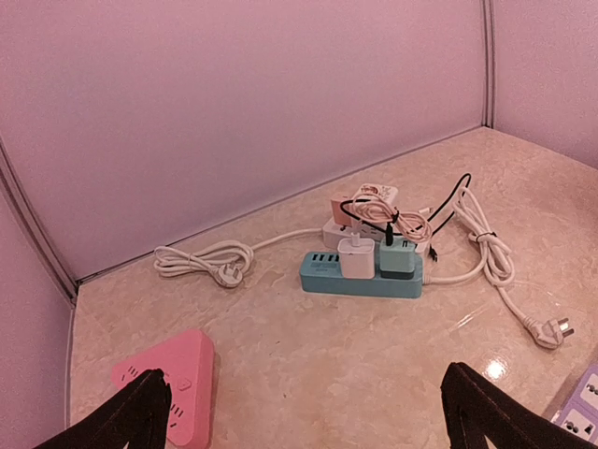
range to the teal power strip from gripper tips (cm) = 33
